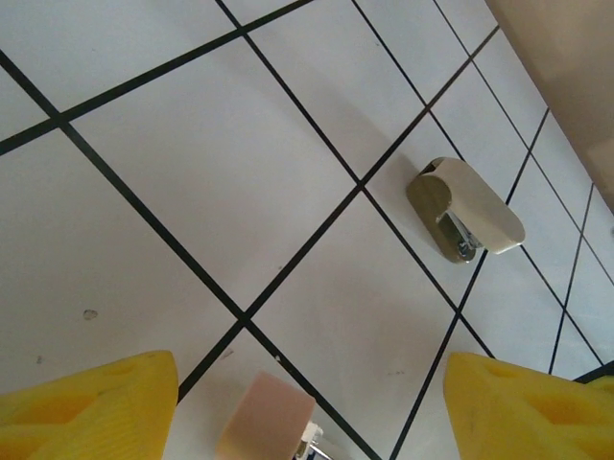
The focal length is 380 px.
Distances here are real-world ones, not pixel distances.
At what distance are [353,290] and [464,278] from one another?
95 mm

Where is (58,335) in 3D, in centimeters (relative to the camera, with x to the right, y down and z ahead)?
(-7.8, 3.3, 11.9)

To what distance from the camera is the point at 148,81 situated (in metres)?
0.156

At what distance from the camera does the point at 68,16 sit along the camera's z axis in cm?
14.4

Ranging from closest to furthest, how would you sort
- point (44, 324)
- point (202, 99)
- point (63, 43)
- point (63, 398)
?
point (63, 398) → point (44, 324) → point (63, 43) → point (202, 99)

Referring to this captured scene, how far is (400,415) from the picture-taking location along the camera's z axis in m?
0.187

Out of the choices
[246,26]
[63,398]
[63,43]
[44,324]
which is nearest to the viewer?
[63,398]

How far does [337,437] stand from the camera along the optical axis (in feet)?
0.541

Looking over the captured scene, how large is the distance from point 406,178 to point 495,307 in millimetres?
109

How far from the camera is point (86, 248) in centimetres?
12.9

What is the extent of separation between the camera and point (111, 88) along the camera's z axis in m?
0.147

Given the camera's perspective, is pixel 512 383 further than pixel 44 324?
No

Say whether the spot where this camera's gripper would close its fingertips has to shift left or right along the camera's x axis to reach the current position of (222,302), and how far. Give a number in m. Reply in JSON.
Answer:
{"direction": "left", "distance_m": 0.034}

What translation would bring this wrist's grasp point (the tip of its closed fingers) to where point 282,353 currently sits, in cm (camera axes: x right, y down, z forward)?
(-1.1, 1.7, 6.7)

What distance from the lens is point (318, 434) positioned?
158mm

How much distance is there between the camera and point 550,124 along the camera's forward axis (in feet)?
1.270

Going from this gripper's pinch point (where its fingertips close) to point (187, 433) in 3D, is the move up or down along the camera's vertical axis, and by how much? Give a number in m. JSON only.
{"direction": "down", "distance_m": 0.037}

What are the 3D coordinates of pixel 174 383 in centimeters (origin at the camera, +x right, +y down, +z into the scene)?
(-3.3, 3.8, 9.4)

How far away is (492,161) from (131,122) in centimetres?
26.5

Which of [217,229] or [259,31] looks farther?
[259,31]

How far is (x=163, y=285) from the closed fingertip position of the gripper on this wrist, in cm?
7.3

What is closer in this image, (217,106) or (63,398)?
(63,398)

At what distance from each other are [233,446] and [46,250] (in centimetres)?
9.0

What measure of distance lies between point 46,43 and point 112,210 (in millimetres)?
66

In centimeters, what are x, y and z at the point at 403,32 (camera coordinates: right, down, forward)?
(7.1, -14.5, 27.3)

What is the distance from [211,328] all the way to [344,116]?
0.138 meters

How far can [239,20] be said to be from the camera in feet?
0.625
